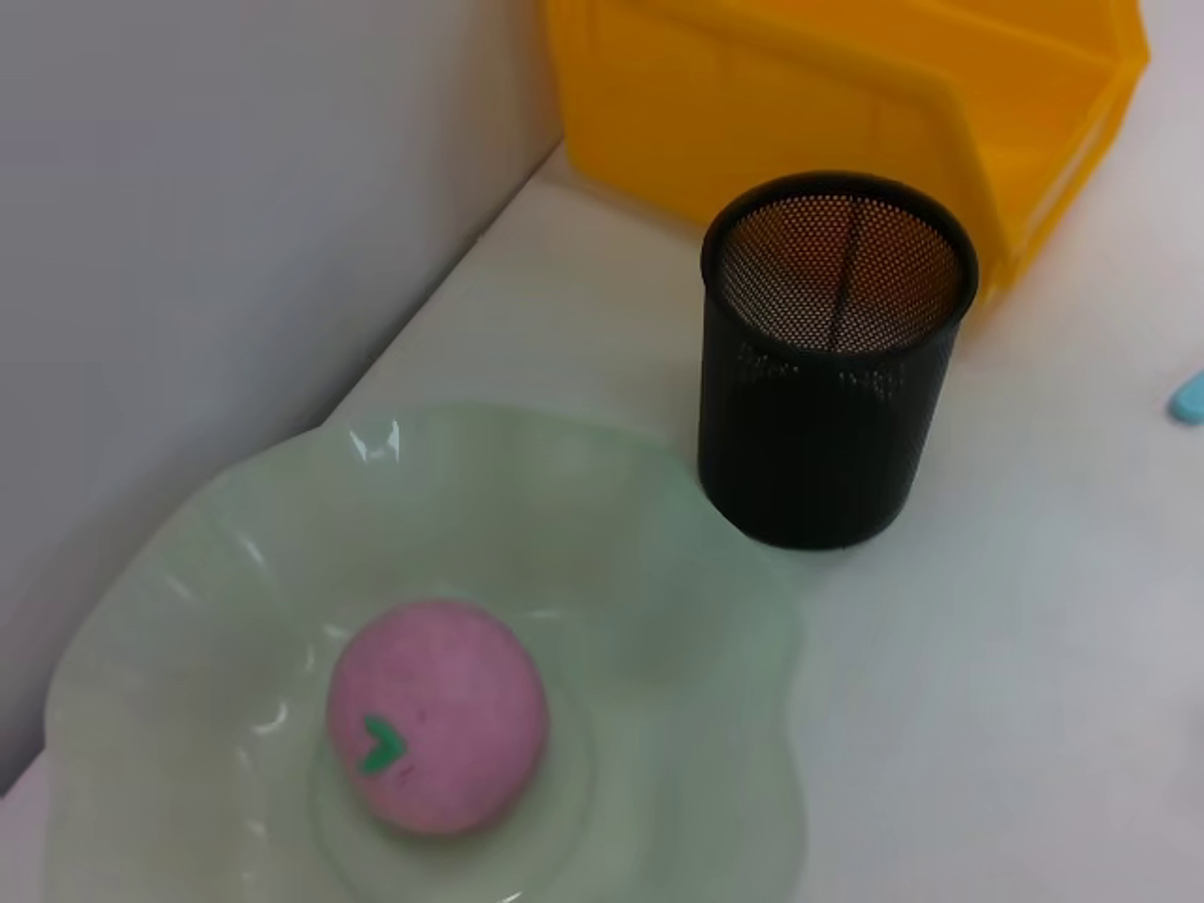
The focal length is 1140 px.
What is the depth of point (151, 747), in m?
0.345
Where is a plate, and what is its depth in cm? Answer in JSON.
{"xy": [170, 621], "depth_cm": 35.8}
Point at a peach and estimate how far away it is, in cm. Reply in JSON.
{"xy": [437, 717], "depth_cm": 32.2}
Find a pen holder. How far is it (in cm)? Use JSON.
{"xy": [834, 358], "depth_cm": 32.9}
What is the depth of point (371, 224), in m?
0.449
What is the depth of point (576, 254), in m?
0.511
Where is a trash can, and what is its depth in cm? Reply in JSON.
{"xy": [819, 433], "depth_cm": 36.0}
